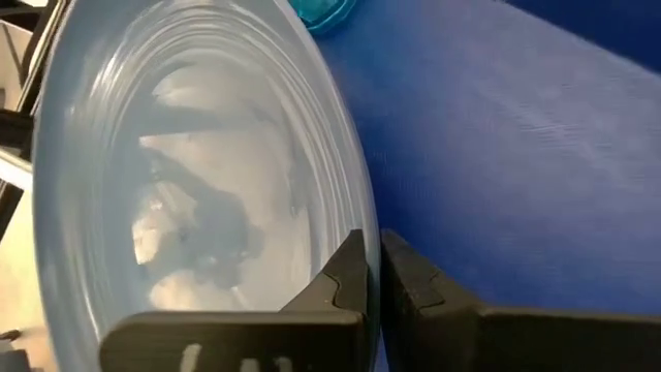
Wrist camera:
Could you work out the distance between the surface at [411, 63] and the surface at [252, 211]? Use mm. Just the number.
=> 112
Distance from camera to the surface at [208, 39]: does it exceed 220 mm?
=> no
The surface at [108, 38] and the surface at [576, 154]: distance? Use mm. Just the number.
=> 231
